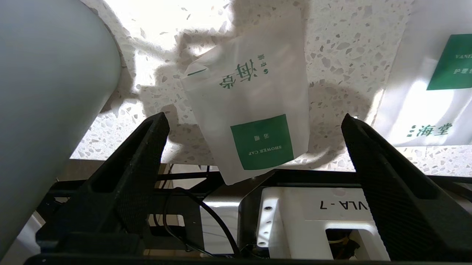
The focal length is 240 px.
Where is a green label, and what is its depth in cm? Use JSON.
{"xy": [261, 136], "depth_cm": 12.8}
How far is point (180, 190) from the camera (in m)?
0.310
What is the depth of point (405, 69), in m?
0.124
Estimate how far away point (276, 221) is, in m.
0.322
